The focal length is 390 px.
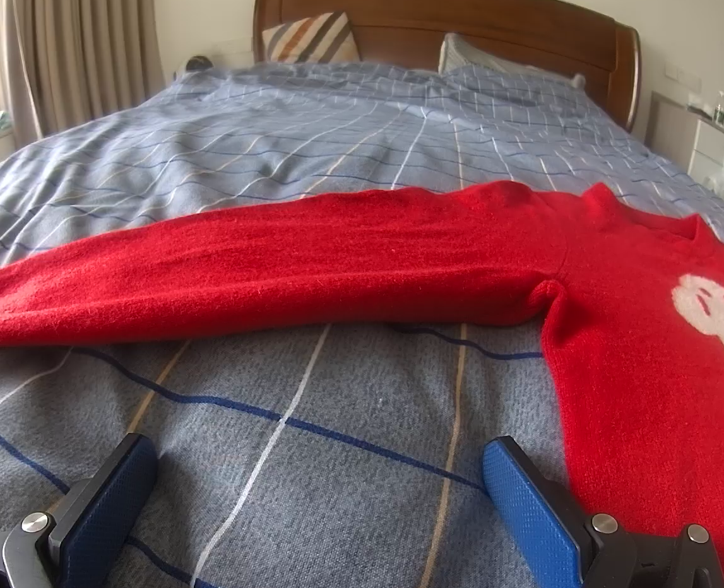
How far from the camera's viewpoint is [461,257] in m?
0.169

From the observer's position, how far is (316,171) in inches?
10.99

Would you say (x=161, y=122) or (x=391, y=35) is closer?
(x=161, y=122)

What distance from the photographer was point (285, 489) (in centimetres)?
7.9

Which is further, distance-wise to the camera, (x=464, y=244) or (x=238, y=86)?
(x=238, y=86)

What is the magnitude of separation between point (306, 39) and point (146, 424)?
5.706ft

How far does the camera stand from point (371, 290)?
0.130 metres

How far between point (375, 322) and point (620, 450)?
0.290 feet

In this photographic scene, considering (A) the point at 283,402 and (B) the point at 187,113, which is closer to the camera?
(A) the point at 283,402

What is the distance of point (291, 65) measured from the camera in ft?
3.557

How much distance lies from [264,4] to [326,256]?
75.19 inches

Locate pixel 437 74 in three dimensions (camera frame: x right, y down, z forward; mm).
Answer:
(301, -830, 1292)

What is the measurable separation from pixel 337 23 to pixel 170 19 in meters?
1.047

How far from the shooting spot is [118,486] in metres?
0.065

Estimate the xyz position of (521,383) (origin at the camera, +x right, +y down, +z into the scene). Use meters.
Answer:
(0.050, 0.026, 0.111)

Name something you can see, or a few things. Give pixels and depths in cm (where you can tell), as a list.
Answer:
- grey-blue checked bedspread (298, 465): 8.4 cm
- neckline (683, 229)
- headboard (449, 17): 133.4 cm

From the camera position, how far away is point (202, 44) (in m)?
1.670

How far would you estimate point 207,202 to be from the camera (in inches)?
8.55
